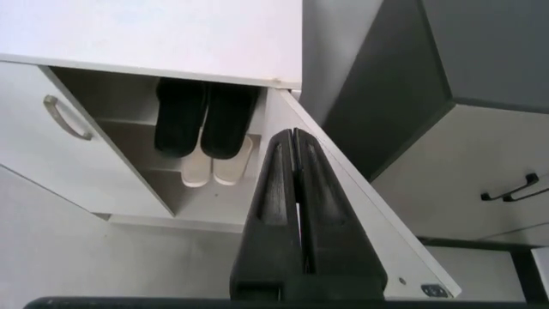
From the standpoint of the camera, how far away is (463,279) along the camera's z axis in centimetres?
104.2
